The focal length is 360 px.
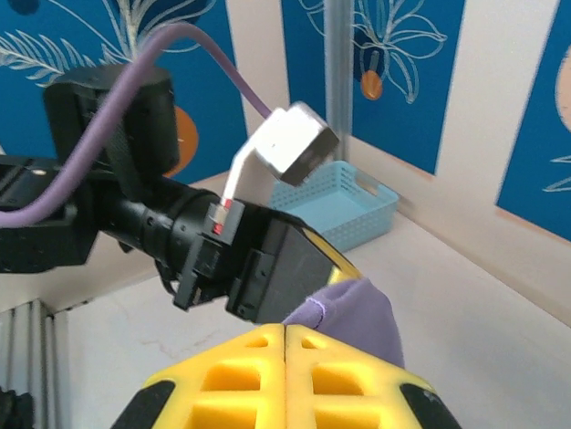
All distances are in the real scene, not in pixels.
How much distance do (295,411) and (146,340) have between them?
0.607 meters

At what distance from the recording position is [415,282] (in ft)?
2.100

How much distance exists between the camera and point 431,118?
2.112ft

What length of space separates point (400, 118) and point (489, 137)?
18.6 cm

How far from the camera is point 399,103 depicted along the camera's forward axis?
697 mm

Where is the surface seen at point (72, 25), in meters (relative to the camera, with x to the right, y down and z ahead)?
(-0.314, -0.279, 0.518)

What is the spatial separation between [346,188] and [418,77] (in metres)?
0.305

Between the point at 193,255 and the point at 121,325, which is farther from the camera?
the point at 121,325

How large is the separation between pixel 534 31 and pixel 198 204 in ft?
1.624

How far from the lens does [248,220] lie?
7.47 inches

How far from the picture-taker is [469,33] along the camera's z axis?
1.738ft

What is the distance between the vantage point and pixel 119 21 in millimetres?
546

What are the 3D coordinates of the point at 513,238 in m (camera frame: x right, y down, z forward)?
(0.374, 0.040, 0.589)

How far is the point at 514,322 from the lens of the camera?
556 mm

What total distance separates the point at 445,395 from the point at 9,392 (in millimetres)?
593

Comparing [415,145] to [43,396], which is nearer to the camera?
[43,396]

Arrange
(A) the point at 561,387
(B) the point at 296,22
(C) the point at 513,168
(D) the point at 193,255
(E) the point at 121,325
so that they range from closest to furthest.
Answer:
1. (D) the point at 193,255
2. (A) the point at 561,387
3. (C) the point at 513,168
4. (E) the point at 121,325
5. (B) the point at 296,22

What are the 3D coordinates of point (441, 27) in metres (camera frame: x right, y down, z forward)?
(0.247, -0.295, 0.564)

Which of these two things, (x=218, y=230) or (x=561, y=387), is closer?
(x=218, y=230)

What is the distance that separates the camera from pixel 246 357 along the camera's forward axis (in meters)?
0.072

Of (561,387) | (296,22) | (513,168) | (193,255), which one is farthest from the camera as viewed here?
(296,22)

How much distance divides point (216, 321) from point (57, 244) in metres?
0.420

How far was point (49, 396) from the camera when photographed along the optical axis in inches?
20.63
